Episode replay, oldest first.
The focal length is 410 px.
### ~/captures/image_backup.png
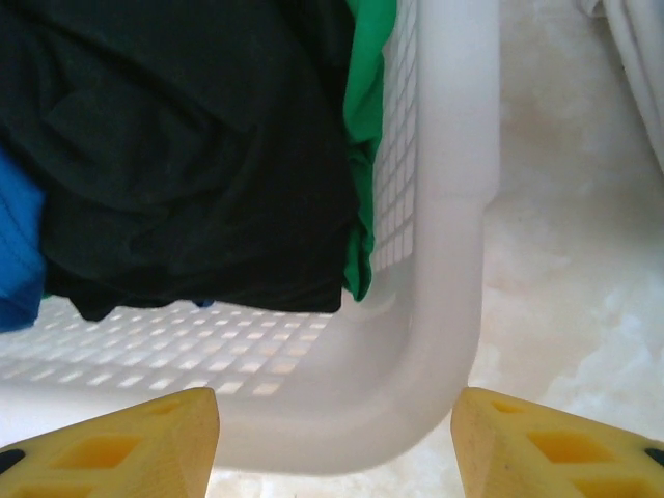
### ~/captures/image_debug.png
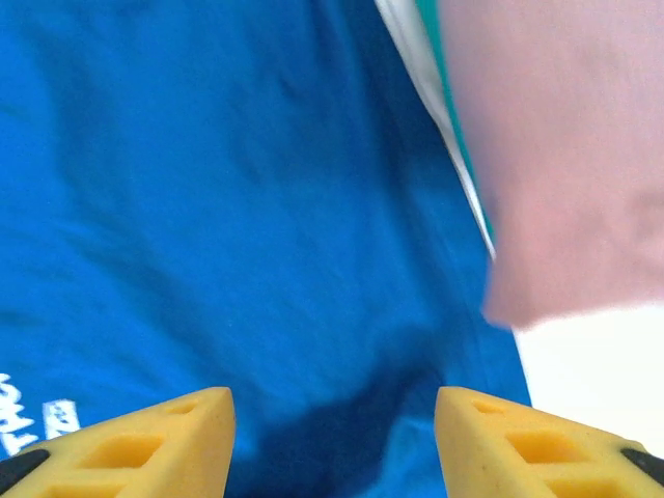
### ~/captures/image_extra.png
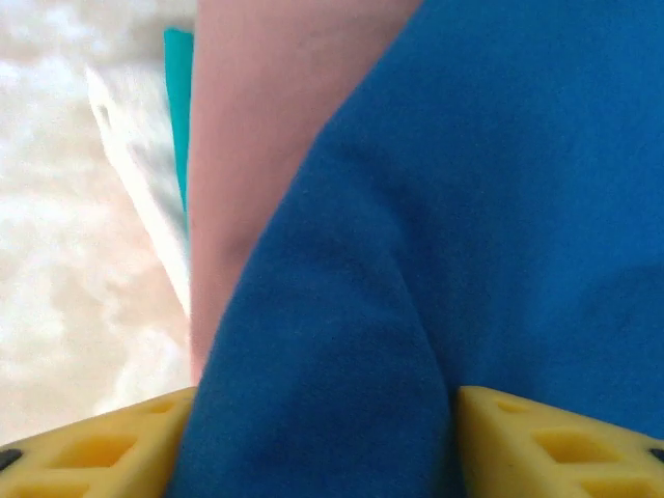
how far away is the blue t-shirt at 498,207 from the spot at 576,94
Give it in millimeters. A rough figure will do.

It's about 36 mm.

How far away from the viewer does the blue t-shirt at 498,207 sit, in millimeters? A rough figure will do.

Estimated at 98 mm.

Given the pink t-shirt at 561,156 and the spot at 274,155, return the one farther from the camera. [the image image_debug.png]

The more distant is the spot at 274,155.

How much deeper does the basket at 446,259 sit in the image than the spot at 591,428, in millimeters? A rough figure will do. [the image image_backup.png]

22 mm.

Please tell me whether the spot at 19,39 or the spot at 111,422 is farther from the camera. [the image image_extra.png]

Probably the spot at 19,39.

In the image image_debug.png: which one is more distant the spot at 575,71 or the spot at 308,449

My answer is the spot at 308,449.

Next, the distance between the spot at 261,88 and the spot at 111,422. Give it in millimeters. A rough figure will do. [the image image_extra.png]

Looks like 83 mm.

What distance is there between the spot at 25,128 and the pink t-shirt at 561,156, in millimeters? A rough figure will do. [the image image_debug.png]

Approximately 220 mm.

